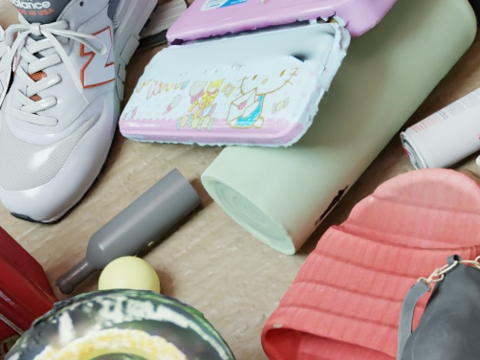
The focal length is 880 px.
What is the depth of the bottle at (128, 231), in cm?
59.6
